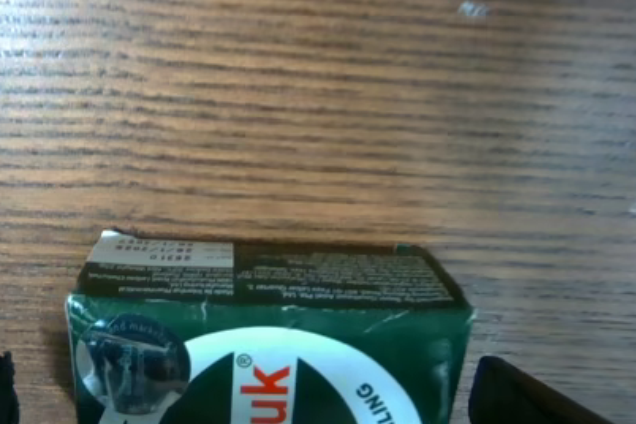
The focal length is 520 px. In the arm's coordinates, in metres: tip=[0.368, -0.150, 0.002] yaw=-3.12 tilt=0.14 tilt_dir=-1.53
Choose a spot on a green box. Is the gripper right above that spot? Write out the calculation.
Green box: at (268, 352)
Spot straight below the gripper: (241, 382)
Offset right in the picture ≈ 0.004 m
Offset up in the picture ≈ 0.015 m
Picture right, in the arm's axes = (cos(yaw), sin(yaw)) = (cos(-3.12), sin(-3.12)) = (-1.000, -0.022)
Picture up, in the arm's axes = (-sin(yaw), cos(yaw)) = (0.022, -1.000)
Move = offset right · picture right + offset up · picture up = 0.004 · (-1.000, -0.022) + 0.015 · (0.022, -1.000) = (-0.004, -0.015) m
Goal = tip + move = (0.368, -0.150) + (-0.004, -0.015) = (0.364, -0.165) m
Distance to move = √((-0.004)² + (-0.015)²) = 0.016 m
Lined up (within 0.02 m)? 0.016 < 0.02, so yes
